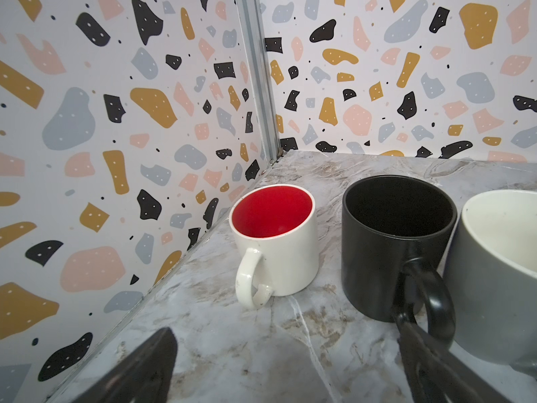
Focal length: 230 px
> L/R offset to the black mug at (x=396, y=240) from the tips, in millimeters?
right: 69 millimeters
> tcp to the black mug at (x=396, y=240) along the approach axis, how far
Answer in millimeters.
59 millimeters
